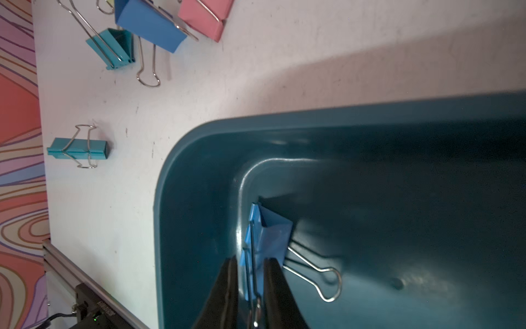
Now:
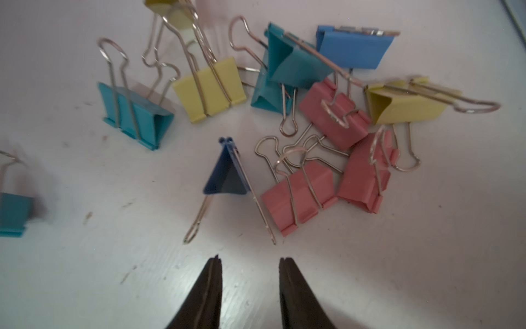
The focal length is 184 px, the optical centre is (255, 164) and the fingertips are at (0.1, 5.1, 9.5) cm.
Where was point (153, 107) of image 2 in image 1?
[115, 34]
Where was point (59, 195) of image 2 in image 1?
[113, 130]
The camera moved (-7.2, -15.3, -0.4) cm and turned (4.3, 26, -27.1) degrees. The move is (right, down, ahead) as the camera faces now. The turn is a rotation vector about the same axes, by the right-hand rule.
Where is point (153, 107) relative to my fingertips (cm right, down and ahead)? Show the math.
Same point in image 1: (115, 34)
Lens distortion: small
With the camera's turn undone = (115, 34) rotated by (-4.3, -26, 27.1) degrees = (63, -97)
Parallax in y = -97 - 107 = -204 px
Pixels from centre = -97 - 164 = -261 px
Depth = (focal length × move down - pixels from centre × move ahead) / parallax = (184 × (-15.3) - (-261) × (-0.4)) / (-204) = (-2815.2 - 104.4) / (-204) = -2919.6 / (-204) = 14.3 cm
Right of the camera ≈ -7.9 cm
Down from the camera ≈ -4.1 cm
From the fingertips = (right, down, depth) - fingertips = (-7.9, -4.1, 14.3) - (0.1, 5.1, 9.5) = (-8.0, -9.2, 4.8) cm
Is that point where the fingertips would close? no
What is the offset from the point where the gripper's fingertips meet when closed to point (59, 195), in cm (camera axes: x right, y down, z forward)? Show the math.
Same point in image 1: (113, 130)
Lens distortion: small
With the camera's turn undone = (113, 130) rotated by (-4.3, -26, 27.1) degrees = (-35, 0)
Parallax in y = 0 - 195 = -195 px
Pixels from centre = 0 - 164 = -164 px
Depth = (focal length × move down - pixels from centre × move ahead) / parallax = (184 × (-15.3) - (-164) × (-0.4)) / (-195) = (-2815.2 - 65.6) / (-195) = -2880.8 / (-195) = 14.8 cm
Right of the camera = (x - centre x) × depth / focal length = (59 - 255) × 14.8 / 184 = -15.8 cm
Down from the camera = (y - centre y) × depth / focal length = (195 - 164) × 14.8 / 184 = 2.5 cm
From the fingertips = (right, down, depth) - fingertips = (-15.8, 2.5, 14.8) - (0.1, 5.1, 9.5) = (-15.9, -2.6, 5.3) cm
Is that point where the fingertips would close? no
